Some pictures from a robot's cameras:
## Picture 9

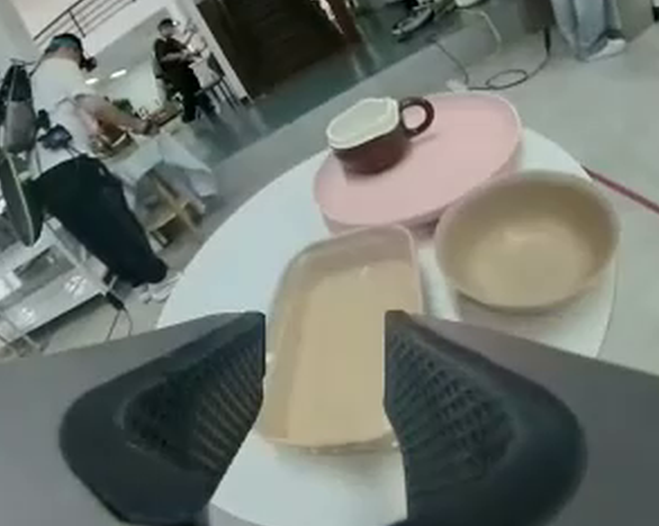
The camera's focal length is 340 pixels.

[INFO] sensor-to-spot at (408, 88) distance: 2.26m
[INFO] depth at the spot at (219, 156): 2.54m
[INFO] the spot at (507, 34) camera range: 2.08m
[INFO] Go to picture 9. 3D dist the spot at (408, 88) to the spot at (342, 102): 0.51m
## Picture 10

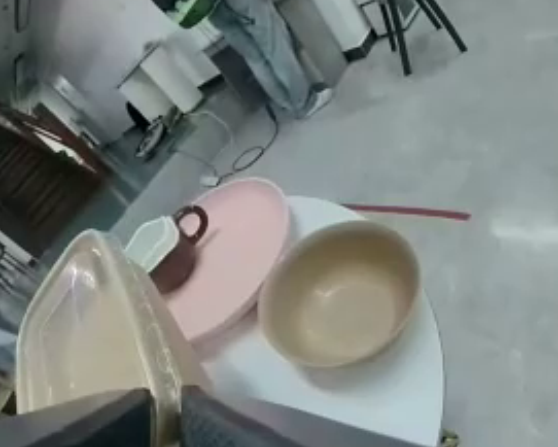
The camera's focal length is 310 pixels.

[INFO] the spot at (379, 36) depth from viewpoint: 2.55m
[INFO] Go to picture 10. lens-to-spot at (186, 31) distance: 2.94m
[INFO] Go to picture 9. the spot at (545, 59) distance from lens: 1.74m
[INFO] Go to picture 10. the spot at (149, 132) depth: 3.30m
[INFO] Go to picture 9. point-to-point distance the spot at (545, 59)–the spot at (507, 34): 0.56m
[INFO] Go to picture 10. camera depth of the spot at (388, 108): 1.85m
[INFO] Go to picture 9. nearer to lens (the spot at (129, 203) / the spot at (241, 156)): the spot at (129, 203)
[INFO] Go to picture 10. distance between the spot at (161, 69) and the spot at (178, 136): 0.83m
